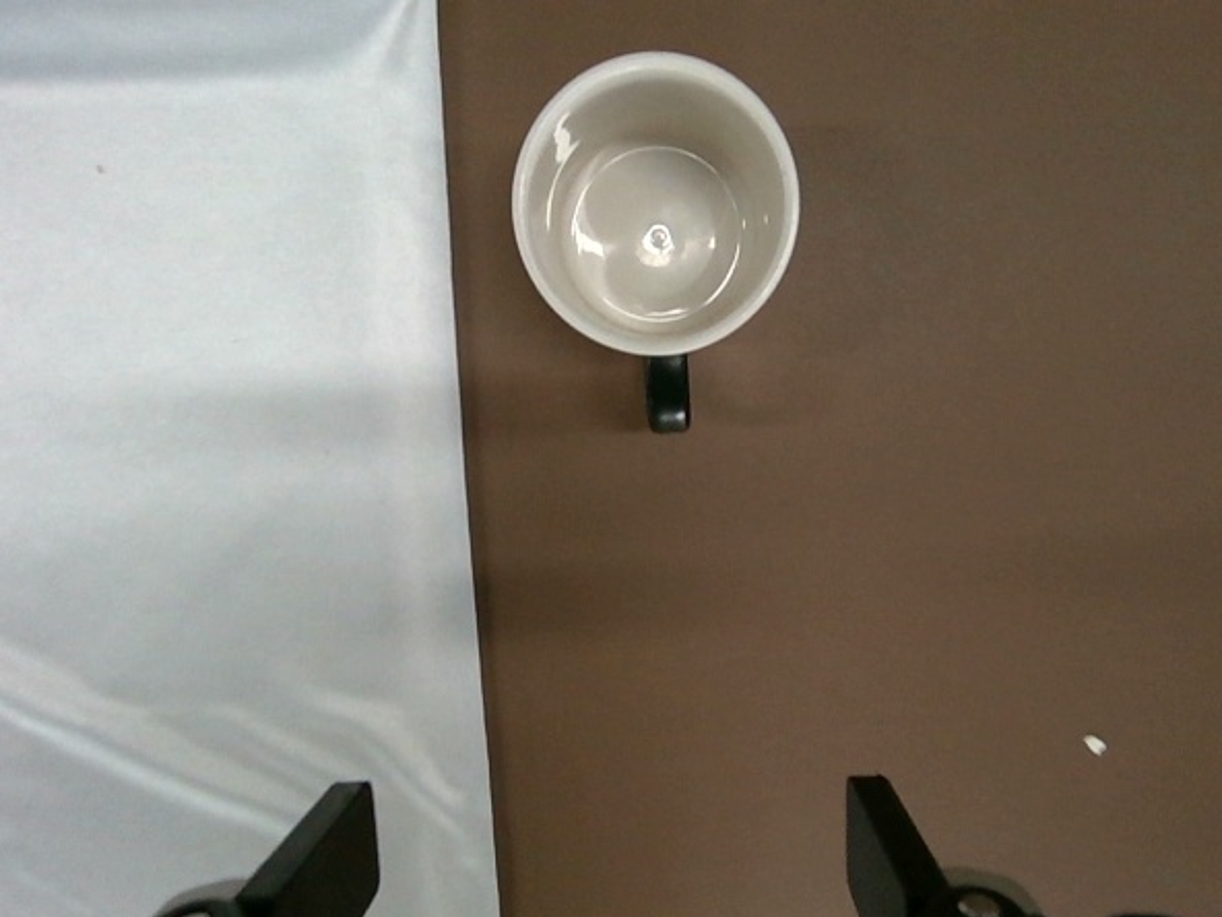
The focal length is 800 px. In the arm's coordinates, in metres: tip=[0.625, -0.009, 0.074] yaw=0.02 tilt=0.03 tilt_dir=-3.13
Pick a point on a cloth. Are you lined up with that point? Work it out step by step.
Cloth: at (209, 517)
Spot straight below the gripper: (651, 579)
Offset right in the picture ≈ -0.190 m
Offset up in the picture ≈ 0.034 m
Picture right, in the arm's axes = (cos(yaw), sin(yaw)) = (cos(0.02), sin(0.02)) = (1.000, 0.020)
Picture up, in the arm's axes = (-sin(yaw), cos(yaw)) = (-0.020, 1.000)
Move = offset right · picture right + offset up · picture up = -0.190 · (1.000, 0.020) + 0.034 · (-0.020, 1.000) = (-0.191, 0.030) m
Target = tip + move = (0.625, -0.009) + (-0.191, 0.030) = (0.434, 0.021) m
Length of the move = √((-0.191)² + 0.030²) = 0.193 m
Lined up (within 0.02 m)? 0.193 ≥ 0.02, so no
